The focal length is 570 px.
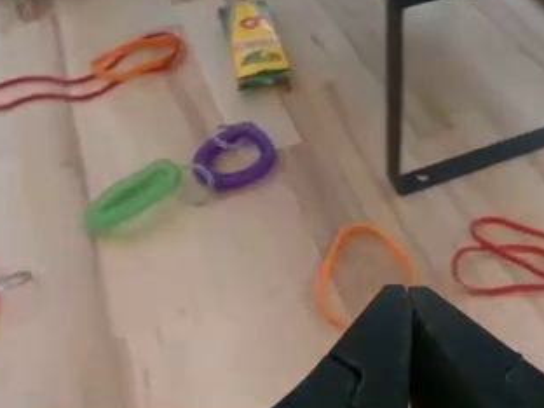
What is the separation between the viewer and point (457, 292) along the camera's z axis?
0.283 meters

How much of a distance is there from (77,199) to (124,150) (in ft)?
0.148

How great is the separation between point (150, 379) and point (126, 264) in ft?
0.237

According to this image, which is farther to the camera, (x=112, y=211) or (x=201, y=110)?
(x=201, y=110)

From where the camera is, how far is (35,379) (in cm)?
29.1

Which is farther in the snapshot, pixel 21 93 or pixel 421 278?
pixel 21 93

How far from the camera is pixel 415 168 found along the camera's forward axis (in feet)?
1.120

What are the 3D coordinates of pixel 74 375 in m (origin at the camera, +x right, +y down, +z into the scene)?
(-0.093, 0.083, 0.288)

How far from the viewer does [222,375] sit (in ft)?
0.902

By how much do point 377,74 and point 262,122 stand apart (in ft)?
0.306

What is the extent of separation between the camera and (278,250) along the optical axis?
317 millimetres

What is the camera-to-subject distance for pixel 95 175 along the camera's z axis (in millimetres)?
377

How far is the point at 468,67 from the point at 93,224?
10.79 inches

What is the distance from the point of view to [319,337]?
0.916 feet

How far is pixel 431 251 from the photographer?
0.301 meters

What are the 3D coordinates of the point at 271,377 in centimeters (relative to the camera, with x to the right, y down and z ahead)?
(0.1, 8.2, 27.0)

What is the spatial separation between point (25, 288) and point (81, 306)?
36 millimetres

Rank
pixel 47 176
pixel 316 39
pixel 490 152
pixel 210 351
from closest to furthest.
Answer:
pixel 210 351
pixel 490 152
pixel 47 176
pixel 316 39

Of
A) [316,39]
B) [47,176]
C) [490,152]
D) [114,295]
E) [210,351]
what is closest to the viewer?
[210,351]

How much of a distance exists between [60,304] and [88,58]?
0.222 m

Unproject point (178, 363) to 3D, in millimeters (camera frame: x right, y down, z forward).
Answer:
(-44, 77, 283)

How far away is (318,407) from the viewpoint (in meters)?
0.061

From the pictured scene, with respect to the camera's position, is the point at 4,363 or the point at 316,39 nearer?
the point at 4,363
